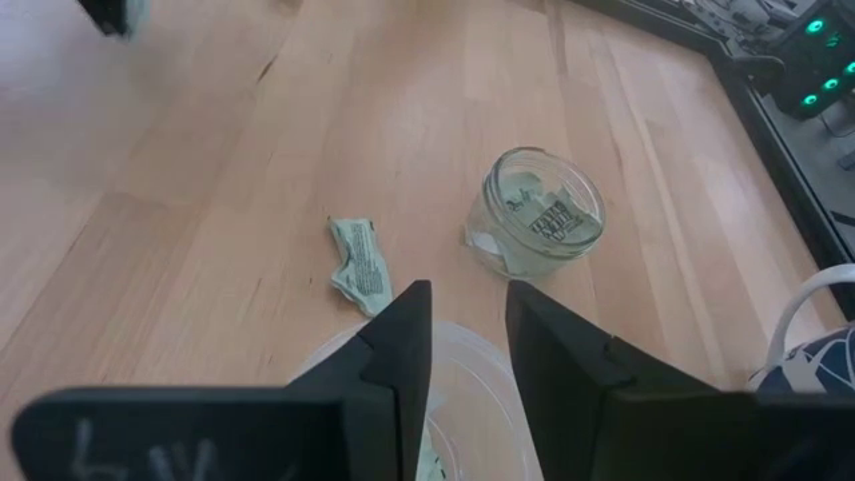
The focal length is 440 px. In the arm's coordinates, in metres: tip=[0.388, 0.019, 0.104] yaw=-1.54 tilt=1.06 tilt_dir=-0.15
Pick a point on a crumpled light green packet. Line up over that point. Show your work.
Crumpled light green packet: pixel (361, 267)
Going straight down, the gripper lands at: (373, 432)
Error right in the image ≈ -0.016 m
Error up in the image ≈ 0.080 m
Image right, in the arm's axes = (cos(yaw), sin(yaw)) = (cos(-1.54), sin(-1.54)) = (0.031, -1.000)
Image up, in the arm's axes = (-sin(yaw), cos(yaw)) = (1.000, 0.031)
Move = error right × image right + error up × image up = -0.016 × (0.031, -1.000) + 0.080 × (1.000, 0.031) = (0.080, 0.018) m
Goal = tip + move = (0.388, 0.019) + (0.080, 0.018) = (0.468, 0.037) m
Length of the move = √(0.080² + 0.018²) = 0.082 m
Lined up before the move (within 0.02 m)? 0.082 ≥ 0.02, so no
